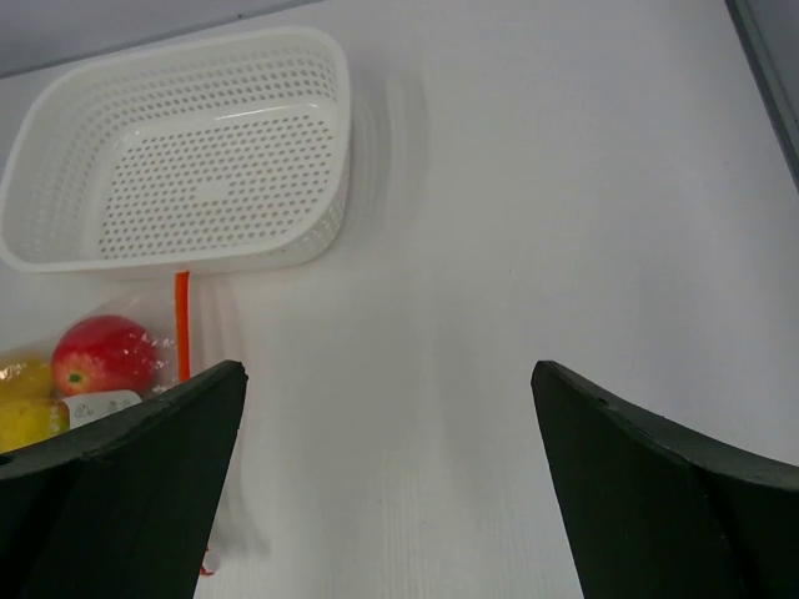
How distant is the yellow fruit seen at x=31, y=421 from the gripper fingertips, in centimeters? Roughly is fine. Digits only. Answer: 39
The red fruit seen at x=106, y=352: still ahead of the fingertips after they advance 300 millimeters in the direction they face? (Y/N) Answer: N.
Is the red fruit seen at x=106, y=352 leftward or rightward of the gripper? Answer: left
